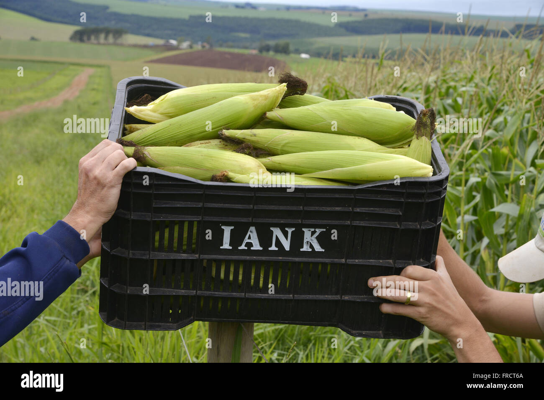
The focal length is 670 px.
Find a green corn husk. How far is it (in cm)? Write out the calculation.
Pixel: (304, 142)
Edges: (219, 135), (407, 150)
Span in pixels = sqrt((407 - 219)^2 + (150 - 135)^2) = 189 px
Actual span ≈ 29.5 cm
Distance from the camera = focal length * actual span / span in pixels = 670 * 29.5 / 189 = 104.6 cm
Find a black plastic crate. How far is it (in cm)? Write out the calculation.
Pixel: (238, 278)
Edges: (102, 245), (437, 245)
Span in pixels = 437 - 102 = 335 px
Actual span ≈ 47.5 cm
Distance from the camera = focal length * actual span / span in pixels = 670 * 47.5 / 335 = 95.0 cm
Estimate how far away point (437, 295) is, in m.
0.98
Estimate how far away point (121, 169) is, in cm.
91.8
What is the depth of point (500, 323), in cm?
122.2
